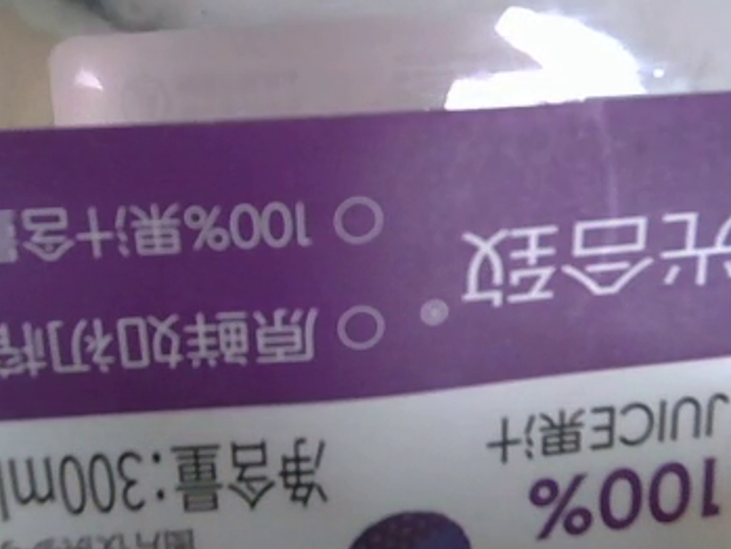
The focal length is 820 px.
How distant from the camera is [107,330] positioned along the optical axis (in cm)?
5.3

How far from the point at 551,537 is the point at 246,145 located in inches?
1.35

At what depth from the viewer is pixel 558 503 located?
0.193ft

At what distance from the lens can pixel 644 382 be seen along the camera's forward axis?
0.06 meters

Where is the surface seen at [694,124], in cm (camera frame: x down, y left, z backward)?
(-1.0, -2.2, -5.5)

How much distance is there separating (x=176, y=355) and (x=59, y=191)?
13 mm

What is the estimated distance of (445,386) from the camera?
5.6 centimetres

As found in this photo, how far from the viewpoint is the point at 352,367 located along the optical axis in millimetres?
55

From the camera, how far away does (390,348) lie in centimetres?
5.5

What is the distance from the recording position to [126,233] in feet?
0.17

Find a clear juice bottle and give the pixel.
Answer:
(352, 258)

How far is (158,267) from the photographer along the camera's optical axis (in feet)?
0.17

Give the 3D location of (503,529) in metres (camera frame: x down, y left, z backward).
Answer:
(0.017, -0.010, -0.059)

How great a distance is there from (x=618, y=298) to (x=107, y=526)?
1.48 inches
